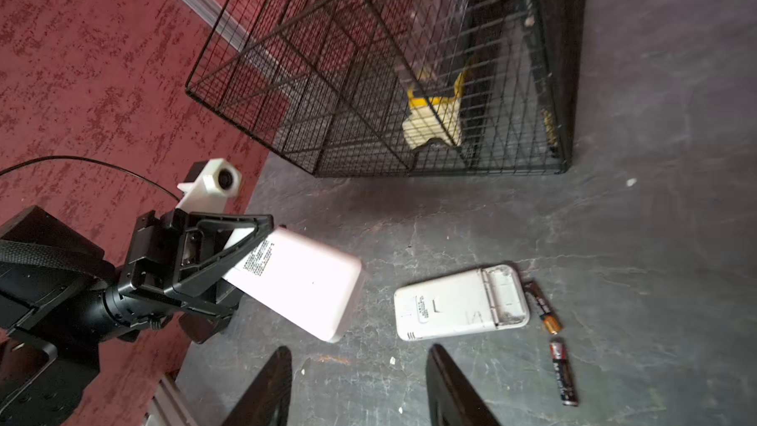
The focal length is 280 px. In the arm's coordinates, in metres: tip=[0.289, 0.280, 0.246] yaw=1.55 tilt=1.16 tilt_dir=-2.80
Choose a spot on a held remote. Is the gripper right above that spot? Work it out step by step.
Held remote: pixel (301, 286)
Spot straight below the gripper: (518, 377)
Error right in the picture ~ -0.081 m
Error up in the picture ~ 0.048 m
Picture right, in the arm's axes = (cos(yaw), sin(yaw)) = (cos(1.55), sin(1.55)) = (0.021, 1.000)
Picture up, in the arm's axes = (-sin(yaw), cos(yaw)) = (-1.000, 0.021)
Move = error right * picture right + error up * picture up = -0.081 * (0.021, 1.000) + 0.048 * (-1.000, 0.021) = (-0.050, -0.080) m
Target = tip + move = (0.289, 0.280) + (-0.050, -0.080) = (0.239, 0.200) m
Length of the move = sqrt((-0.050)**2 + (-0.080)**2) = 0.094 m
Lined up (within 0.02 m)? 0.094 >= 0.02, so no
